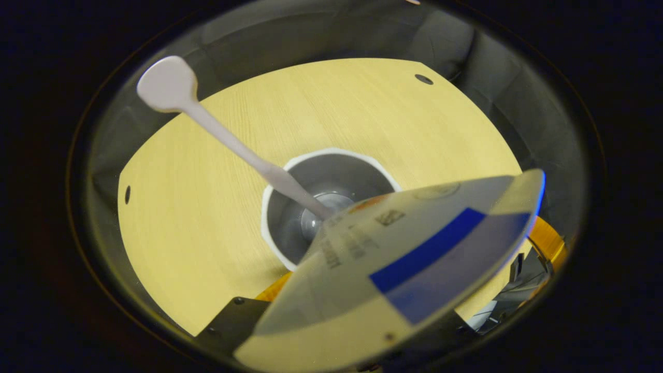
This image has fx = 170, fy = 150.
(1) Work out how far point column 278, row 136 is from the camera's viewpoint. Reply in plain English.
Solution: I'd say 31.6 cm.
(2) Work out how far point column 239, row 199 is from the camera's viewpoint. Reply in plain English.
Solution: I'd say 27.1 cm.
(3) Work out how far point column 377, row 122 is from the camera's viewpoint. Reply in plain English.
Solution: I'd say 32.8 cm.
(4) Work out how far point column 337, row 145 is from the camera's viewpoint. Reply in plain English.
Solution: I'd say 30.7 cm.
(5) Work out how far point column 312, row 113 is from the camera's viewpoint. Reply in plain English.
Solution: I'd say 33.6 cm.
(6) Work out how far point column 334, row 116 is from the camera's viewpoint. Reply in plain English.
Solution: I'd say 33.3 cm.
